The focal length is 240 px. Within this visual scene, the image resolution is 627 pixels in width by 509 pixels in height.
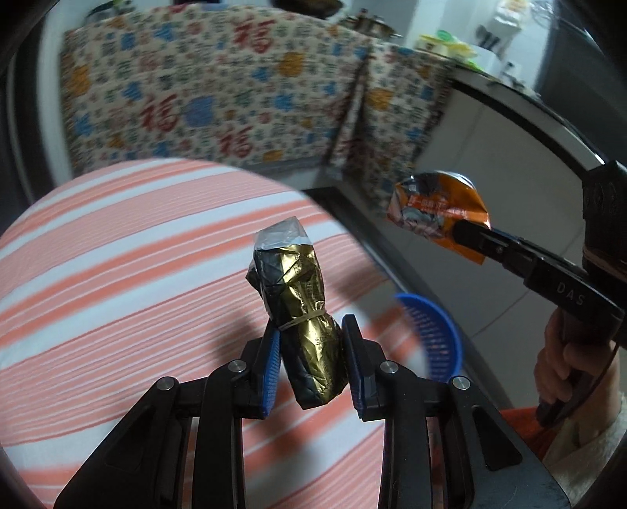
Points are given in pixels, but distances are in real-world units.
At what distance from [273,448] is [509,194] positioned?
28.99 inches

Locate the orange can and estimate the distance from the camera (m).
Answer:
[435,212], 0.175 m

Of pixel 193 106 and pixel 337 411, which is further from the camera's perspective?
pixel 193 106

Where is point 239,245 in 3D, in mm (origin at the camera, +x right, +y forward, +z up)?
(-79, 259, 14)

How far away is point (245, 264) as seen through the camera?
0.795ft

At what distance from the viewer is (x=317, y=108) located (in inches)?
28.90

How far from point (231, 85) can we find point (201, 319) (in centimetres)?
65.3

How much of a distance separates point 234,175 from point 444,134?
638 mm

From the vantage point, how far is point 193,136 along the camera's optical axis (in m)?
0.590

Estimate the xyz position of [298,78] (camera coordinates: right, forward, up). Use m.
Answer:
(-0.039, 0.608, 0.570)

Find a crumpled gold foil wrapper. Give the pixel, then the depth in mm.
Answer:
(302,302), 96 mm

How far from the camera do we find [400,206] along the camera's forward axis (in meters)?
0.200

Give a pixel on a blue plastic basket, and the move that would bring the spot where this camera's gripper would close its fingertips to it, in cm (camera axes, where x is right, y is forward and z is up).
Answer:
[435,337], offset (33.2, 42.8, -17.6)

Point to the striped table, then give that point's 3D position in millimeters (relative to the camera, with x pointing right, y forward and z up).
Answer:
[118,274], at (-198, 189, -17)

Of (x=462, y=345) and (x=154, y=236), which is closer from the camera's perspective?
(x=154, y=236)

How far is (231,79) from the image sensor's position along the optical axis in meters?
0.512

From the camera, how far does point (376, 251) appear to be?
1020 mm

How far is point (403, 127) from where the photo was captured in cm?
66.2

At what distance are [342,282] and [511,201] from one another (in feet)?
1.935

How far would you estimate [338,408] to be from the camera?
164 mm

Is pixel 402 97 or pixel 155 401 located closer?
pixel 155 401
